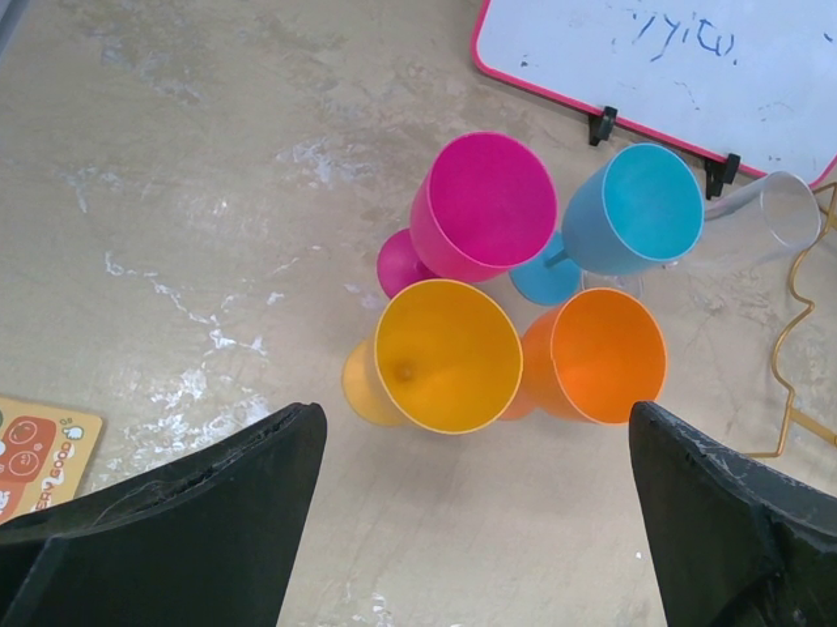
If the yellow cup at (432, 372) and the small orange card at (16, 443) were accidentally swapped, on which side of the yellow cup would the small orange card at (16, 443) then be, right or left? right
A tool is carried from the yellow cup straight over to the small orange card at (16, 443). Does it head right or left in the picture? left
